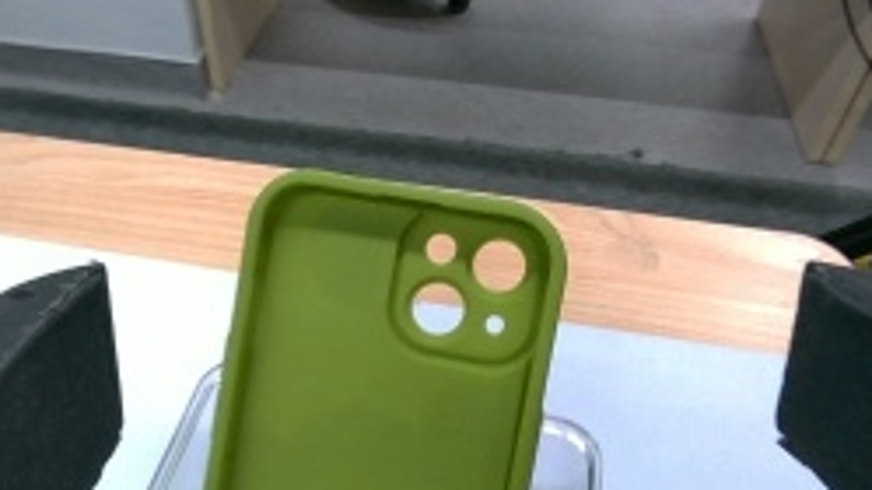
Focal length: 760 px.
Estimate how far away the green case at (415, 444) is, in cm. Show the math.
True span ≈ 7.6 cm
Endpoints: (219, 413), (531, 463)
Span in pixels = √((531 - 219)² + (463 - 413)²) = 316 px
Depth = focal length · true span / span in pixels = 760 · 7.6 / 316 = 18.3 cm
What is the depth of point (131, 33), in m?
1.493
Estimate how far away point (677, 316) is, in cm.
32.7
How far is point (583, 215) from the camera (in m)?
0.374
